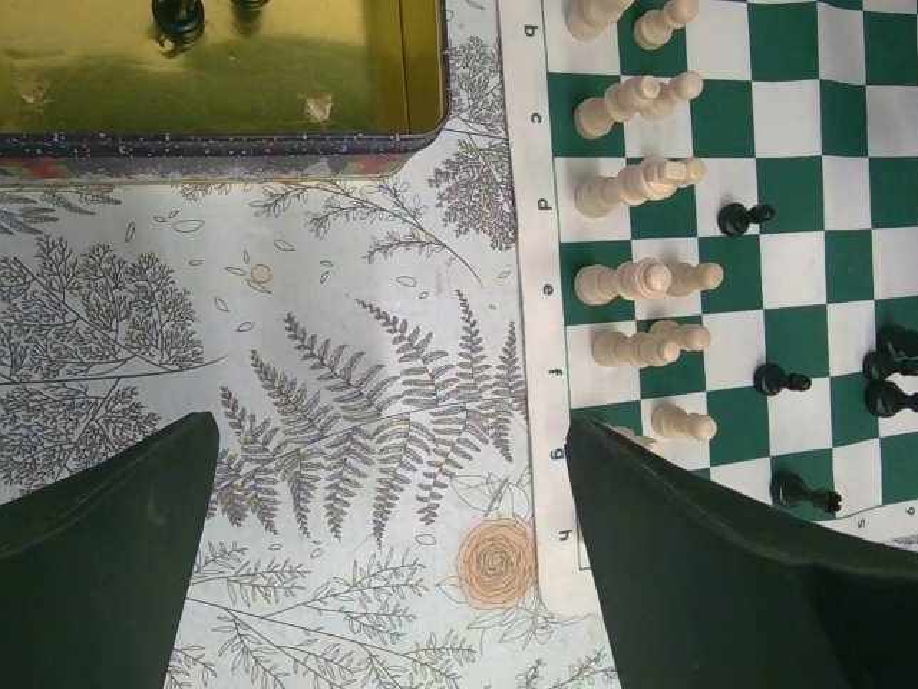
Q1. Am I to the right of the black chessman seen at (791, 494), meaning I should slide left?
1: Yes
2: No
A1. 2

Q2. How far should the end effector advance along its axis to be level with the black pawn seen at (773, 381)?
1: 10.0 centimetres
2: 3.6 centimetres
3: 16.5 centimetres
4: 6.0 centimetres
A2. 1

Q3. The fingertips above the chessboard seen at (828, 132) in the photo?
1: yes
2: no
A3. 2

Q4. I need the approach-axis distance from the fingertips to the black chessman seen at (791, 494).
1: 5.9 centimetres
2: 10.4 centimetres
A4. 1

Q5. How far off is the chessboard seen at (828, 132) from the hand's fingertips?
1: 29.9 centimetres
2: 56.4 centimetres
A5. 1

